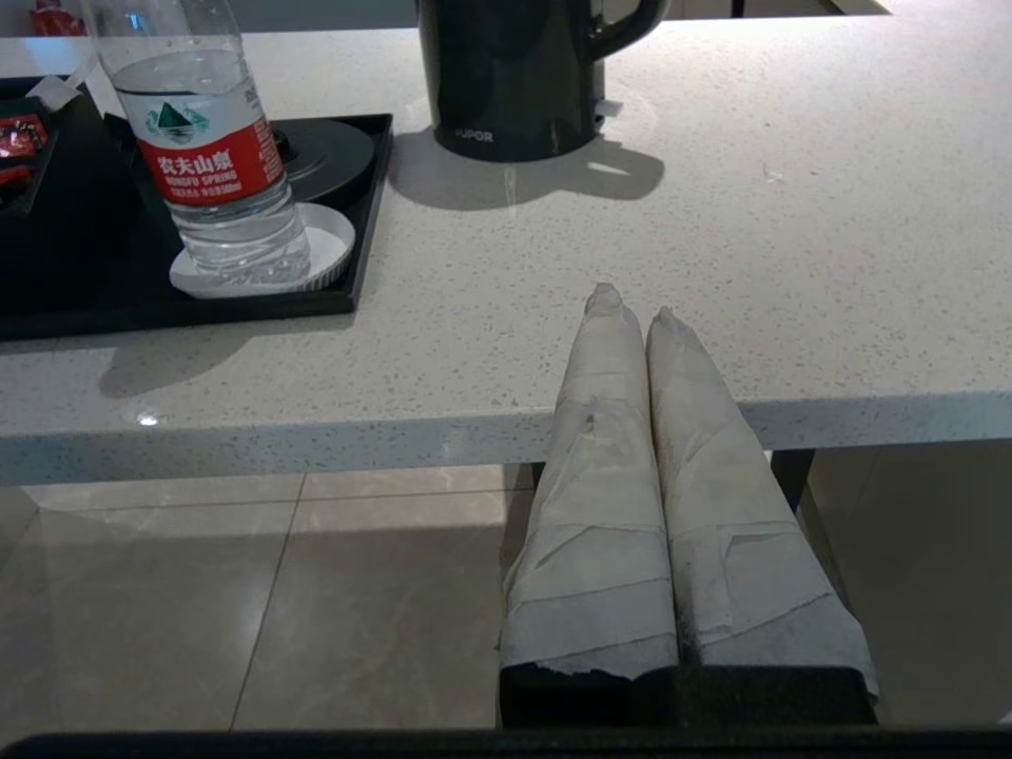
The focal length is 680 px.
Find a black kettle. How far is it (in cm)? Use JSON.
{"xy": [513, 51], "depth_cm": 46.6}
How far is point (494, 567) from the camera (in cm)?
125.8
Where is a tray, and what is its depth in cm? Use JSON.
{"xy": [134, 304], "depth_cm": 39.2}
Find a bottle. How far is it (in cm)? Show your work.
Pixel: (167, 40)
Endpoints: (146, 158), (264, 113)
Span in the image = √((264 - 146)² + (158 - 113)²) = 126 px
True span ≈ 6.1 cm
Distance from the camera = focal length · true span / span in the image = 680 · 6.1 / 126 = 32.9 cm
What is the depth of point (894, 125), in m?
0.56
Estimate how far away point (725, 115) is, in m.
0.57
